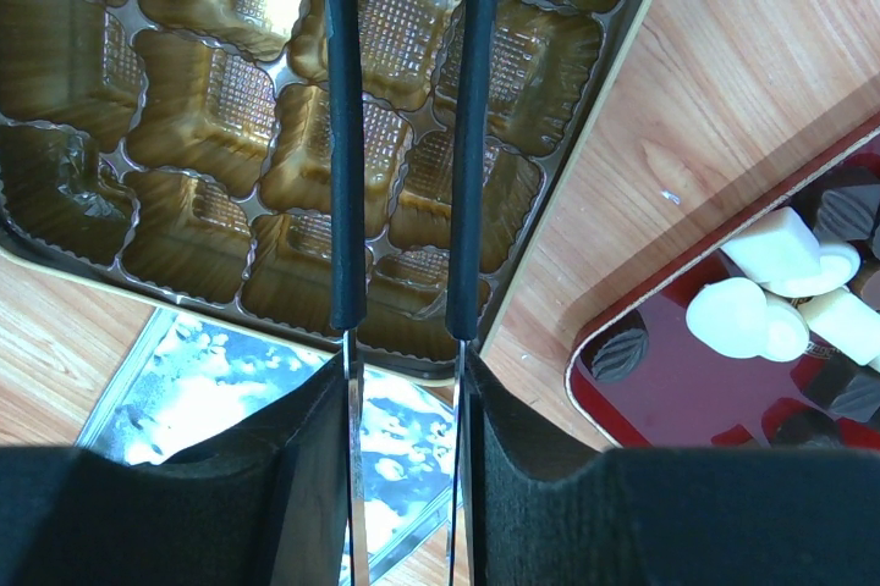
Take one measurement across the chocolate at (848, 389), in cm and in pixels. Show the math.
Physical size ~ 2.7 cm
Edge pixels: (833, 415), (863, 366)
Size in the image = sqrt((863 - 833)**2 + (415 - 366)**2) = 57 px
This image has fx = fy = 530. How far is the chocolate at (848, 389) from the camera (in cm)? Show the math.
Depth = focal length * physical size / size in the image = 530 * 2.7 / 57 = 25.1 cm
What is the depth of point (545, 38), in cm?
17.2
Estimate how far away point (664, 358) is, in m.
0.254
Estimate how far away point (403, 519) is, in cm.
30.7
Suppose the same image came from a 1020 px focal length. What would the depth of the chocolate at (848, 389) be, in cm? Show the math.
Depth = focal length * physical size / size in the image = 1020 * 2.7 / 57 = 48.3 cm
